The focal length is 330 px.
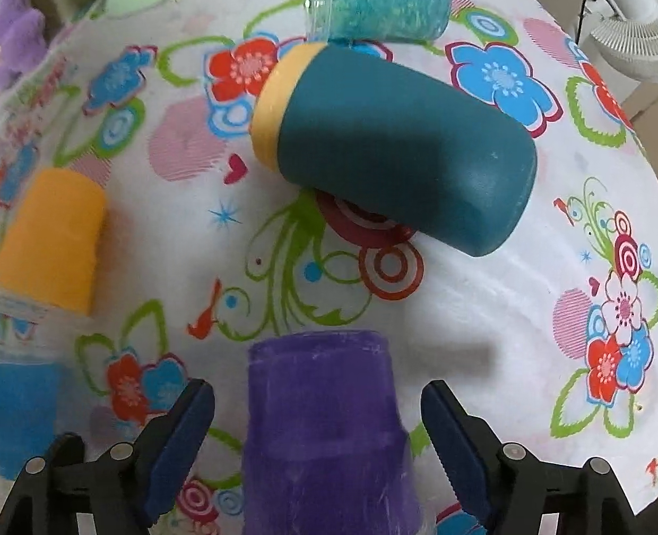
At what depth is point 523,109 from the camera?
0.16 meters

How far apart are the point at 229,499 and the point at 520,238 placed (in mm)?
202

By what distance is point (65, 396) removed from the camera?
15.0 cm

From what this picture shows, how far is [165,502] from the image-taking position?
60 millimetres

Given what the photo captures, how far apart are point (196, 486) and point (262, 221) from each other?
0.14 meters

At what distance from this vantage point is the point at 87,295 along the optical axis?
0.459 feet

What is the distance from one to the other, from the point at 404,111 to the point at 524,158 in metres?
0.05

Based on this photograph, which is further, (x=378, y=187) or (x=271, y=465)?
(x=378, y=187)

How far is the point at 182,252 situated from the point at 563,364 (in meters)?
0.21

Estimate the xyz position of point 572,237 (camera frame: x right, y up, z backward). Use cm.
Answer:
(13.5, 2.0, -14.4)

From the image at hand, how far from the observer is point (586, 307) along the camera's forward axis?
0.447 feet

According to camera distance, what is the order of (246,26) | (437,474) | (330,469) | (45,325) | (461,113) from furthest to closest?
(246,26) > (45,325) > (437,474) > (461,113) > (330,469)

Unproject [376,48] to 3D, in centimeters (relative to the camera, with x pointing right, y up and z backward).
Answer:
(3.2, 14.3, -17.6)

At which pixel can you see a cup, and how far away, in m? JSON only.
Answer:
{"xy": [325, 445], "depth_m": 0.074}

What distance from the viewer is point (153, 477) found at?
59 mm

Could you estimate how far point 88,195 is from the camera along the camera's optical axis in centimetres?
13.9

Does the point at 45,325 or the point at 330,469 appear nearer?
the point at 330,469

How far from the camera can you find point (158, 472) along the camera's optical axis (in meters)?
0.06
